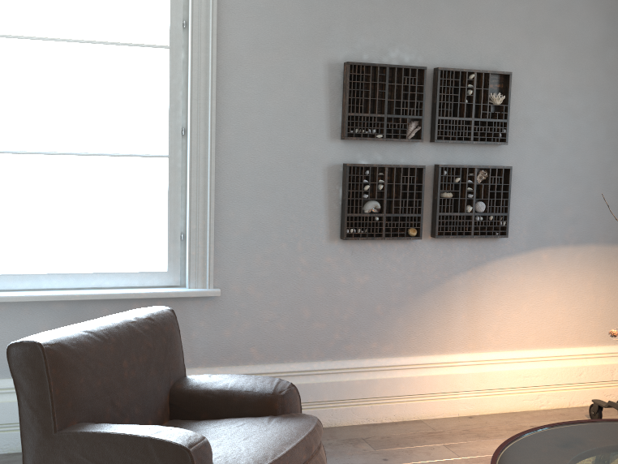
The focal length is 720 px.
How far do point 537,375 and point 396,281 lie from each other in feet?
3.52

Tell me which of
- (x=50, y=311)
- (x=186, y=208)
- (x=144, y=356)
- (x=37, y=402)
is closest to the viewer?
(x=37, y=402)

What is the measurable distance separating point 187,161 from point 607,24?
8.82ft

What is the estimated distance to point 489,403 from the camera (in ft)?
14.0

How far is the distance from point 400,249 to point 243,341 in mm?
1018

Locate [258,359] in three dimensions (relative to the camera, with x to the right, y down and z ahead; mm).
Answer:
(-272, 684, 3865)

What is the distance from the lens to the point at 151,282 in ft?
12.1

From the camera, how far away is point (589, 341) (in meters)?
4.52

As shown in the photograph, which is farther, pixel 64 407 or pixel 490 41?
pixel 490 41

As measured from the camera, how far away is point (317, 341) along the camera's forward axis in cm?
396

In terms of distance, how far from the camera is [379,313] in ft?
13.3

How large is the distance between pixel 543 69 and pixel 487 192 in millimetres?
831

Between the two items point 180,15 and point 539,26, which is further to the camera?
point 539,26

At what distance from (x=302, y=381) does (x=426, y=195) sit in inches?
49.0

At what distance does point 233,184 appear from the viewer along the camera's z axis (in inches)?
148

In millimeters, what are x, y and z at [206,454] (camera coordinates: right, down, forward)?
(-314, 680, 2206)

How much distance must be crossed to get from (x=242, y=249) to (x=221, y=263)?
0.13 meters

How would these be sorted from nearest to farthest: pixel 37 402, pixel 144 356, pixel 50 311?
1. pixel 37 402
2. pixel 144 356
3. pixel 50 311

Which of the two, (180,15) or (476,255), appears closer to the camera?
(180,15)

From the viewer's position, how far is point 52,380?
2361 mm

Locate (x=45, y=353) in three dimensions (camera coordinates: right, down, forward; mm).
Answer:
(-873, 402, 2363)

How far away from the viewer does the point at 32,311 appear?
3.49m

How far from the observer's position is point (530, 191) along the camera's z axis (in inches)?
170
